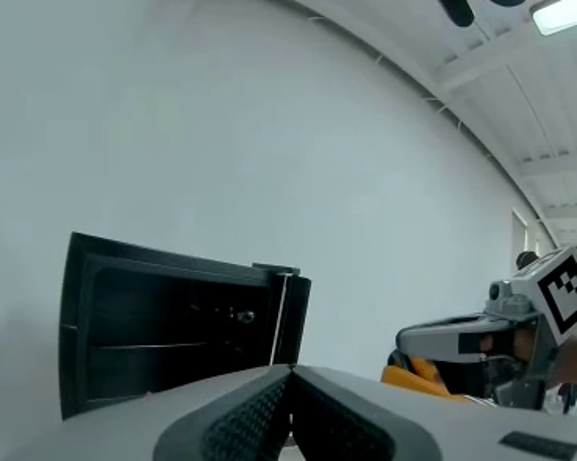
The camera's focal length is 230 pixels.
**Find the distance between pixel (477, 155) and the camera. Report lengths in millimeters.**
about 2131 millimeters

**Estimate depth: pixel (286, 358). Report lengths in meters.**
about 0.440 meters

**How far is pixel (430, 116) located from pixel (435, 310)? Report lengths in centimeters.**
about 165.5 centimeters

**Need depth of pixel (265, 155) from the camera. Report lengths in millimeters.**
about 1151 millimeters

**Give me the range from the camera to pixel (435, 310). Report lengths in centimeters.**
about 165.5 centimeters

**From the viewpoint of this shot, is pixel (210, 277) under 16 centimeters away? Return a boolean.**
false

